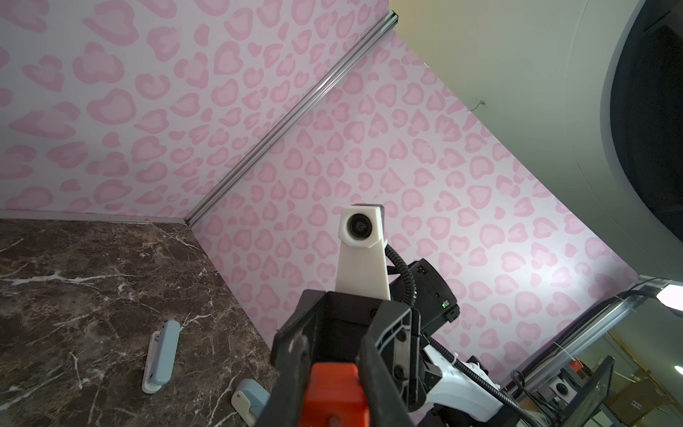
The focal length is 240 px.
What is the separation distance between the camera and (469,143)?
2.476ft

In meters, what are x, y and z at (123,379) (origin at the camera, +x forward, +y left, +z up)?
(0.391, 0.342, -0.255)

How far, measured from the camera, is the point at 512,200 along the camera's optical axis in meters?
0.73

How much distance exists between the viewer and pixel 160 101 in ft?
1.60

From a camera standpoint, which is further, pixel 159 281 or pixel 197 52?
pixel 159 281

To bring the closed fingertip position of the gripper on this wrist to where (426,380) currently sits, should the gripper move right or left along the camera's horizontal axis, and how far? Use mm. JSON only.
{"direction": "right", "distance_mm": 114}

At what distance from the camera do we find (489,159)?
2.445 feet

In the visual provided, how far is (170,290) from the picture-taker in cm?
57.9

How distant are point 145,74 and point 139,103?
5.8 cm

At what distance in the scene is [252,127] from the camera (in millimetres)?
738

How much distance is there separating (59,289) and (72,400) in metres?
0.17

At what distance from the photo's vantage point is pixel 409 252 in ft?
2.51

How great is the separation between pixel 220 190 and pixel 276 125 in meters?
0.29

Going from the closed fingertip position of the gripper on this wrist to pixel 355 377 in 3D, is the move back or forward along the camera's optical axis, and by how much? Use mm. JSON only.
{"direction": "back", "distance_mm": 21}

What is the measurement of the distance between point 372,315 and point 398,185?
0.64 m

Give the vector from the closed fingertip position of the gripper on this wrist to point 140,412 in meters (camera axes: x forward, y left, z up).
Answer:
(0.288, 0.306, -0.248)

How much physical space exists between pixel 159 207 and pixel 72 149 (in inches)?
11.50

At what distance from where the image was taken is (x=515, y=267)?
28.07 inches

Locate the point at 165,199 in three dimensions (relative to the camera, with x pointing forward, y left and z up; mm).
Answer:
(710, 492, 37)

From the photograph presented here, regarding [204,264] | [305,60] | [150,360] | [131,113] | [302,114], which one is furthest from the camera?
[302,114]

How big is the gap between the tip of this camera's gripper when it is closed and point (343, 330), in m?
0.11

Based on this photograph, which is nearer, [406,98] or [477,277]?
[477,277]

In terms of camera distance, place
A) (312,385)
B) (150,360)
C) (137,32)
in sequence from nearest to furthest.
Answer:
(312,385) → (137,32) → (150,360)

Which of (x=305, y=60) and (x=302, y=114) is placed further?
(x=302, y=114)

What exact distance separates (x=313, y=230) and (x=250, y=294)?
11.93 inches

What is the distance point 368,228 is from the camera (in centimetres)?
20.7

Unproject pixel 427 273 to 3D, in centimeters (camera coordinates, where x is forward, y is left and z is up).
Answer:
(26.1, -10.4, -6.1)
